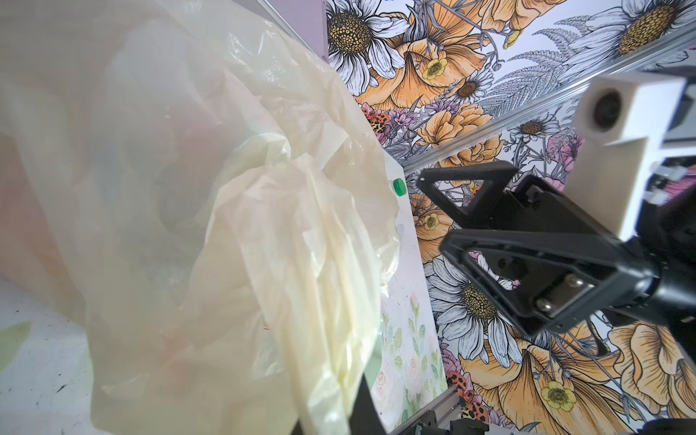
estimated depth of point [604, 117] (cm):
14.3
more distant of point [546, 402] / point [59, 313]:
point [546, 402]
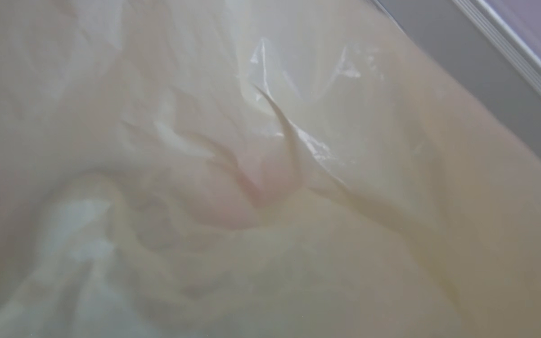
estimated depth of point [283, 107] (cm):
10.0
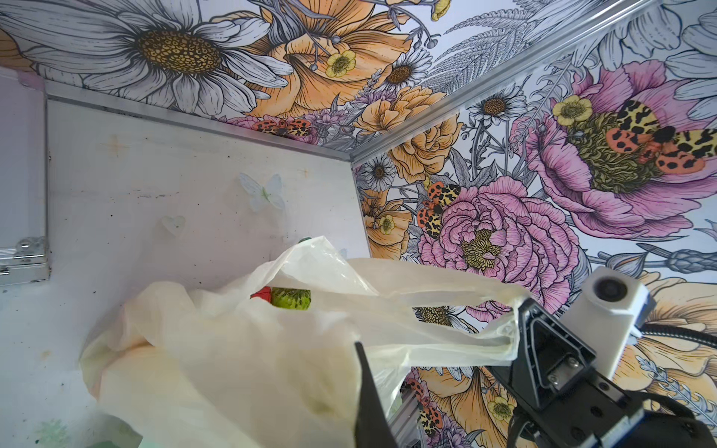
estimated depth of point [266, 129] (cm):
62.2
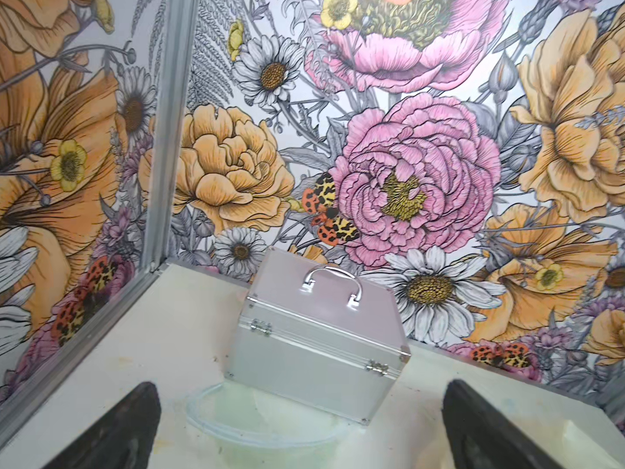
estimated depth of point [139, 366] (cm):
44.4
